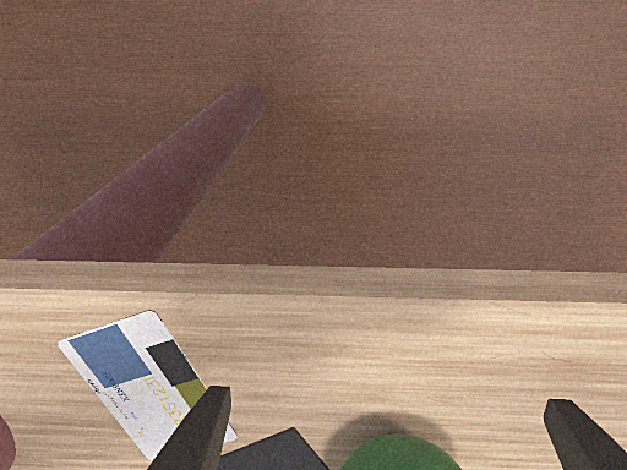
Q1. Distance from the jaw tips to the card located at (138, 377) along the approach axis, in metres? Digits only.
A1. 0.085

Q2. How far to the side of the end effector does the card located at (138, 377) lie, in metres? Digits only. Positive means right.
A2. -0.106

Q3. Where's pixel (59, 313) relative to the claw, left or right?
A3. left

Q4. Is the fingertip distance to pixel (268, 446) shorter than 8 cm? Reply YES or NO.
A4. NO

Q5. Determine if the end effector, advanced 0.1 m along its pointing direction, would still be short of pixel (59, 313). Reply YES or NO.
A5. NO

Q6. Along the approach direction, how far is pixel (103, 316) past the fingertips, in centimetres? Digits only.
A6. 8.6

